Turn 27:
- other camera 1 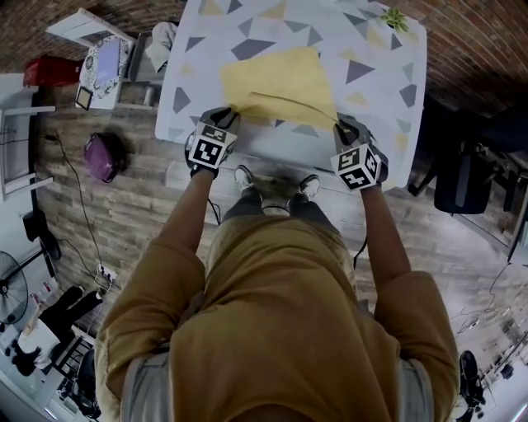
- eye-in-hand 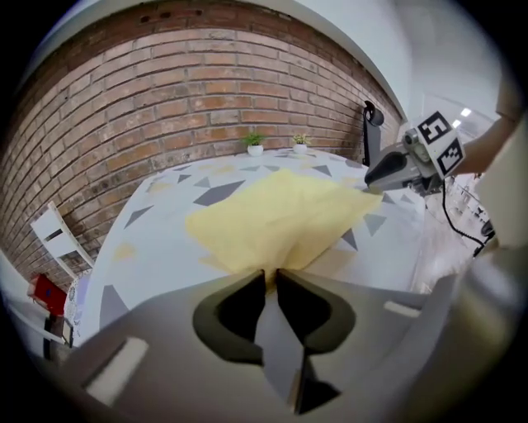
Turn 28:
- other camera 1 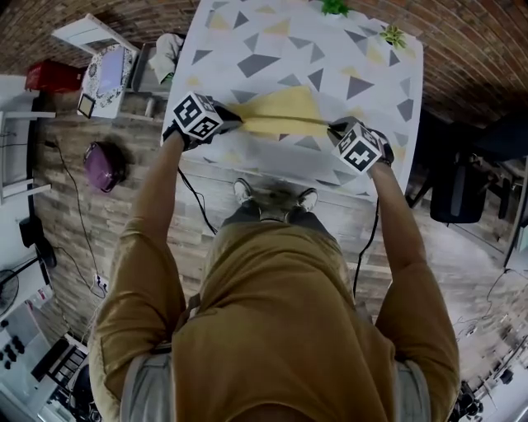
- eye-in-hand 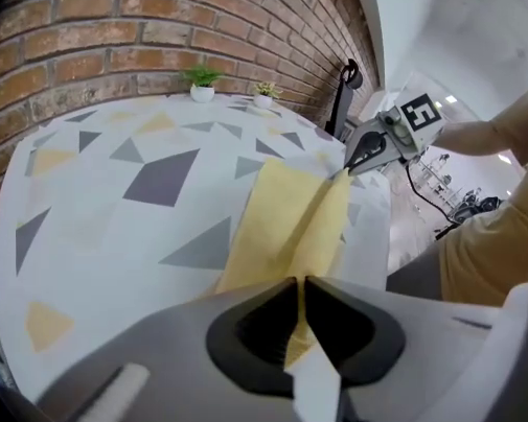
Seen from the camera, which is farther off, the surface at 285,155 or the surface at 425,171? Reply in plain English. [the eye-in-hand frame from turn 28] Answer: The surface at 425,171 lies farther out.
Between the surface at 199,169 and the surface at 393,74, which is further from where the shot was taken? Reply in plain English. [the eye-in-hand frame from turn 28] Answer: The surface at 393,74 is the farther one.
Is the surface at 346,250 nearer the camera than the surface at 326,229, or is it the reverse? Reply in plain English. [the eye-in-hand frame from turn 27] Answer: The surface at 346,250 is nearer the lens.
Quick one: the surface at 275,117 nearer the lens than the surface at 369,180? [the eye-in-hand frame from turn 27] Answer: no
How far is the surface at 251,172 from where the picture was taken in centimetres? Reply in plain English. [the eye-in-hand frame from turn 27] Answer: About 33.2 cm from the camera.
